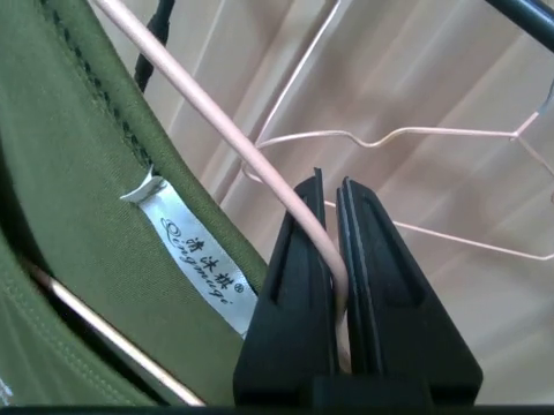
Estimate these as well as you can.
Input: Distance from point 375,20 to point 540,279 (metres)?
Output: 0.510 metres
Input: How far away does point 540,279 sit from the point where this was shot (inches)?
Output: 22.7 inches
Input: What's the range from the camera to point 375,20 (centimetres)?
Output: 60.8 centimetres
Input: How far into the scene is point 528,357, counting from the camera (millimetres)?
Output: 628 millimetres
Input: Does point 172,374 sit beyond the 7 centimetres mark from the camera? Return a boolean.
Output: true
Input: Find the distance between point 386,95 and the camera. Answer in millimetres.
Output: 640 millimetres
